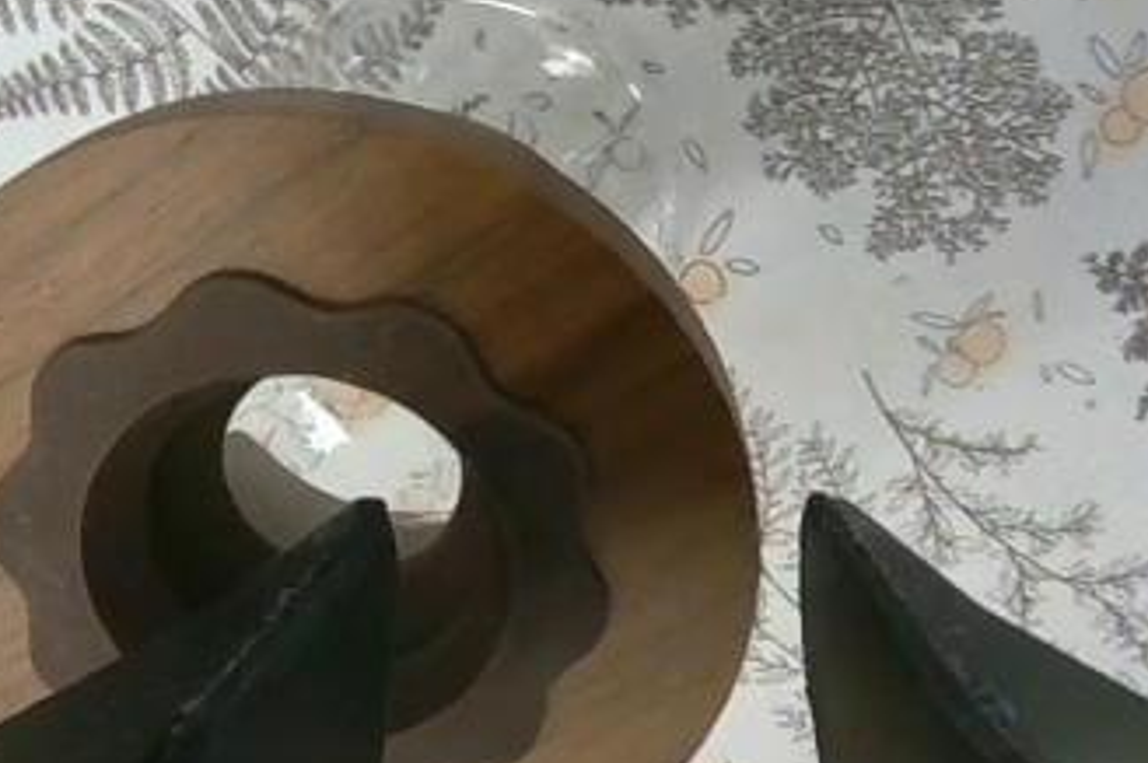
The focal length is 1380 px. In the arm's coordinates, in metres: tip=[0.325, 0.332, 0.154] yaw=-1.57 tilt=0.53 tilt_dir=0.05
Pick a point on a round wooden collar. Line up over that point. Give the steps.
Round wooden collar: pixel (386, 246)
Spot straight below the gripper: (588, 529)
Error right in the image ≈ -0.019 m
Error up in the image ≈ 0.033 m
Image right, in the arm's axes = (cos(yaw), sin(yaw)) = (cos(-1.57), sin(-1.57)) = (0.001, -1.000)
Image up, in the arm's axes = (-sin(yaw), cos(yaw)) = (1.000, 0.001)
Move = error right × image right + error up × image up = -0.019 × (0.001, -1.000) + 0.033 × (1.000, 0.001) = (0.033, 0.019) m
Goal = tip + move = (0.325, 0.332) + (0.033, 0.019) = (0.358, 0.351) m
Length of the move = √(0.033² + 0.019²) = 0.038 m
Lined up already (within 0.02 m)? 0.038 ≥ 0.02, so no
